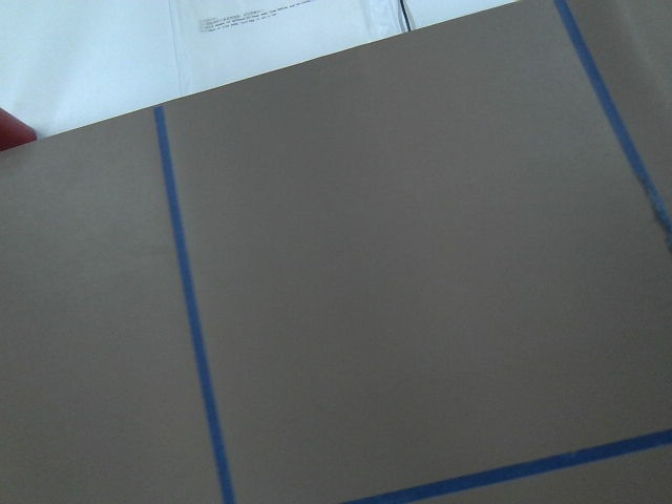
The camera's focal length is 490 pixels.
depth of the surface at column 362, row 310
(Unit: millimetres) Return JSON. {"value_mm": 413}
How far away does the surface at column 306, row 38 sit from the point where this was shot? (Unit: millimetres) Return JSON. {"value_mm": 600}
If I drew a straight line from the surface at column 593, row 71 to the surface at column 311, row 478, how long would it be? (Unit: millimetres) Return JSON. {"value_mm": 426}
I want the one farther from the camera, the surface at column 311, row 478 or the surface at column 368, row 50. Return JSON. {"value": "surface at column 368, row 50"}
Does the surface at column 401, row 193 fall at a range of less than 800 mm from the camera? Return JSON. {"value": true}
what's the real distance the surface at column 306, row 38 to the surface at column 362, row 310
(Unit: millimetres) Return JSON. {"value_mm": 369}
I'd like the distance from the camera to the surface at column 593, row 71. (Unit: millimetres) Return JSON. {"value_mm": 436}
